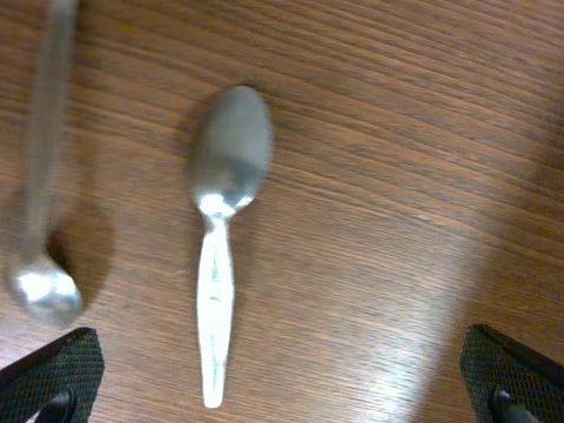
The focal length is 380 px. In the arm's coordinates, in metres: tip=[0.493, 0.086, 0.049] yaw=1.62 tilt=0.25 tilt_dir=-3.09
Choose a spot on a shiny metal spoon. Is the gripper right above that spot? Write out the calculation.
Shiny metal spoon: pixel (41, 286)
Going straight down, the gripper lands at: (282, 269)
Gap right in the image ~ -0.085 m
Gap up in the image ~ -0.002 m
Image right, in the arm's axes = (cos(yaw), sin(yaw)) = (cos(1.62), sin(1.62)) = (-0.049, 0.999)
Image up, in the arm's axes = (-sin(yaw), cos(yaw)) = (-0.999, -0.049)
Move = gap right * image right + gap up * image up = -0.085 * (-0.049, 0.999) + (-0.002) * (-0.999, -0.049) = (0.006, -0.085) m
Target = tip + move = (0.493, 0.086) + (0.006, -0.085) = (0.499, 0.001) m
Length of the move = sqrt(0.006**2 + (-0.085)**2) = 0.085 m
Lined up (within 0.02 m)? 0.085 >= 0.02, so no
